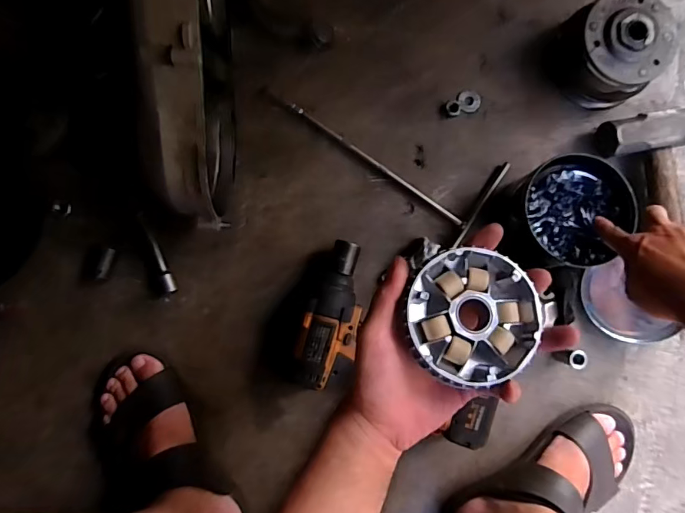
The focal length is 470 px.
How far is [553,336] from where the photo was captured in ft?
1.04

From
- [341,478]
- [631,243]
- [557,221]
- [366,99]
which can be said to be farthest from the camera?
[366,99]

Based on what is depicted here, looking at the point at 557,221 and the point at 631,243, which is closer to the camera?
the point at 631,243

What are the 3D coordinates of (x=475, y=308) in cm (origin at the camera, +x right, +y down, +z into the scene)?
(9.7, 3.8, 34.0)

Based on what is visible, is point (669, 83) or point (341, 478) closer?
point (341, 478)

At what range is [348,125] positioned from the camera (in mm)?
576

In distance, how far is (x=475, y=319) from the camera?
0.34m

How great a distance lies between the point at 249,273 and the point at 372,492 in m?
0.32

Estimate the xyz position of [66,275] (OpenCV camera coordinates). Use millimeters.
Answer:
(-341, 24, 575)

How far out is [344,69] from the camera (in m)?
0.57

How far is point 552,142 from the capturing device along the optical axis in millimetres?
596

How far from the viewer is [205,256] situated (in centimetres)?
55.9

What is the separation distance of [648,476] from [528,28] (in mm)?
622

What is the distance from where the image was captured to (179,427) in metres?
0.50

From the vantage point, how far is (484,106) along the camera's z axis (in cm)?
59.8

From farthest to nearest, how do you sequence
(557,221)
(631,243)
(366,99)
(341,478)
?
(366,99), (557,221), (631,243), (341,478)

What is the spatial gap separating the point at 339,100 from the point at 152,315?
34.7 cm

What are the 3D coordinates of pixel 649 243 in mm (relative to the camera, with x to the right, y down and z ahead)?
(273, -12, 413)

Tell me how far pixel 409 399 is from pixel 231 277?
310 millimetres

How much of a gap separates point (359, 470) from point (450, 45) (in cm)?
51.0

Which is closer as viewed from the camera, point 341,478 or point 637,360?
point 341,478

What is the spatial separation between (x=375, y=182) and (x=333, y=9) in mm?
217

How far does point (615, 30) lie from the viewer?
530 mm
